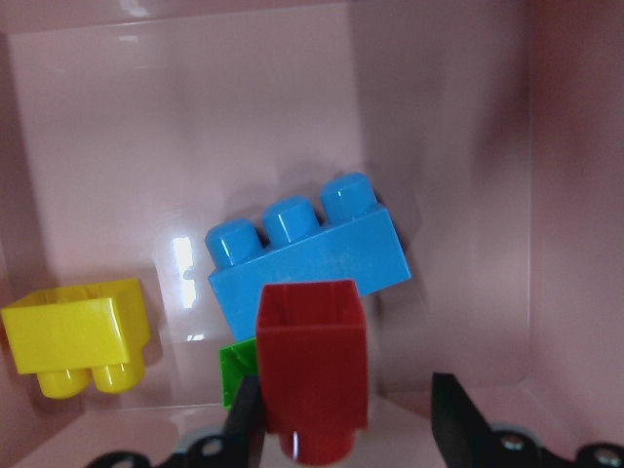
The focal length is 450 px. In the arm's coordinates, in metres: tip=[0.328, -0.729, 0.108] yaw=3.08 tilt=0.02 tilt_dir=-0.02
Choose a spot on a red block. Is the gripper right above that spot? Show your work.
Red block: pixel (317, 309)
Spot straight below the gripper: (347, 397)
Offset right in the image: about -0.010 m
Offset up in the image: about 0.029 m
Image right, in the arm's axes = (cos(yaw), sin(yaw)) = (cos(3.08), sin(3.08)) = (-0.998, 0.062)
Image up, in the arm's axes = (-sin(yaw), cos(yaw)) = (-0.062, -0.998)
Move = offset right * image right + offset up * image up = -0.010 * (-0.998, 0.062) + 0.029 * (-0.062, -0.998) = (0.008, -0.030) m
Target = tip + move = (0.328, -0.729) + (0.008, -0.030) = (0.336, -0.759) m
Distance to move = sqrt(0.008^2 + (-0.030)^2) = 0.031 m
Lined up (within 0.02 m)? 0.031 >= 0.02, so no
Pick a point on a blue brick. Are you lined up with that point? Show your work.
Blue brick: pixel (356, 246)
Spot straight below the gripper: (347, 397)
Offset right in the image: about 0.008 m
Offset up in the image: about 0.044 m
Image right, in the arm's axes = (cos(yaw), sin(yaw)) = (cos(3.08), sin(3.08)) = (-0.998, 0.062)
Image up, in the arm's axes = (-sin(yaw), cos(yaw)) = (-0.062, -0.998)
Move = offset right * image right + offset up * image up = 0.008 * (-0.998, 0.062) + 0.044 * (-0.062, -0.998) = (-0.011, -0.043) m
Target = tip + move = (0.328, -0.729) + (-0.011, -0.043) = (0.317, -0.772) m
Distance to move = sqrt((-0.011)^2 + (-0.043)^2) = 0.044 m
Lined up (within 0.02 m)? 0.044 >= 0.02, so no
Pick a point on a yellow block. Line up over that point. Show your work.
Yellow block: pixel (72, 333)
Spot straight below the gripper: (347, 397)
Offset right in the image: about -0.139 m
Offset up in the image: about 0.000 m
Image right, in the arm's axes = (cos(yaw), sin(yaw)) = (cos(3.08), sin(3.08)) = (-0.998, 0.062)
Image up, in the arm's axes = (-sin(yaw), cos(yaw)) = (-0.062, -0.998)
Move = offset right * image right + offset up * image up = -0.139 * (-0.998, 0.062) + 0.000 * (-0.062, -0.998) = (0.139, -0.009) m
Target = tip + move = (0.328, -0.729) + (0.139, -0.009) = (0.467, -0.738) m
Distance to move = sqrt(0.139^2 + (-0.009)^2) = 0.139 m
Already lined up (within 0.02 m)? 0.139 >= 0.02, so no
